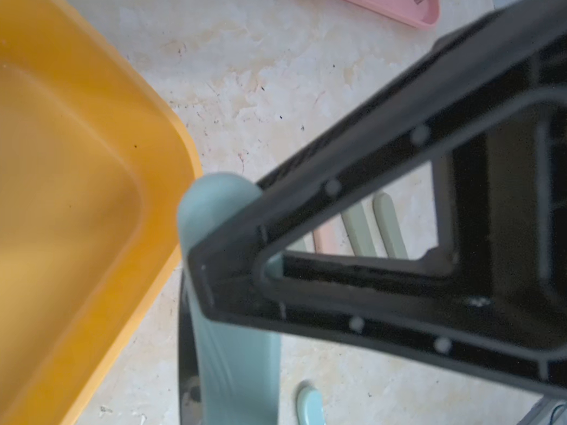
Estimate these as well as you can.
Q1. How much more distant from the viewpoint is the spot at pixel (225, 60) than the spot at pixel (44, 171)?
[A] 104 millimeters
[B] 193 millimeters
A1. A

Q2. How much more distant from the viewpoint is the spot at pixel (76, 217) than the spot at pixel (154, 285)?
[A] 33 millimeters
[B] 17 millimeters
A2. A

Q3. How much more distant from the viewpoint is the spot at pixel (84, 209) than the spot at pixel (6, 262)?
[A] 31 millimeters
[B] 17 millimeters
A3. A

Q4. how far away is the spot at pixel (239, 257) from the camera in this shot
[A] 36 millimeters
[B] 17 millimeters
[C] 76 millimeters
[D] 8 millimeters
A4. C

